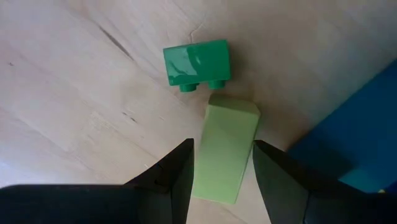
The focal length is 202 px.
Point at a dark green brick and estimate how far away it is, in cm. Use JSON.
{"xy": [196, 63], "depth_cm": 10.2}
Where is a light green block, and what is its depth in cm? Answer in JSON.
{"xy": [226, 146], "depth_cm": 11.5}
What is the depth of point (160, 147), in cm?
15.1
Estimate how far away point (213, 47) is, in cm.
9.9
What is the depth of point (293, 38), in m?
0.121
